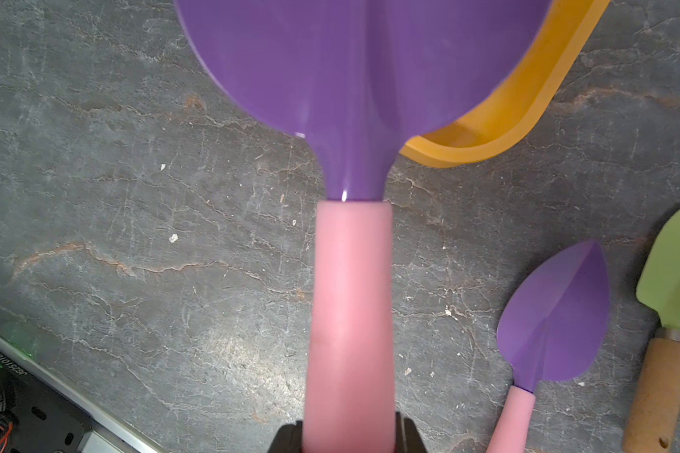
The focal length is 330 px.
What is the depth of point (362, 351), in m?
0.075
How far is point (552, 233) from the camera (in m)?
0.260
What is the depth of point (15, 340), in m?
0.304
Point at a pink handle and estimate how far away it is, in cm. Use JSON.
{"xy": [350, 308], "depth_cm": 7.5}
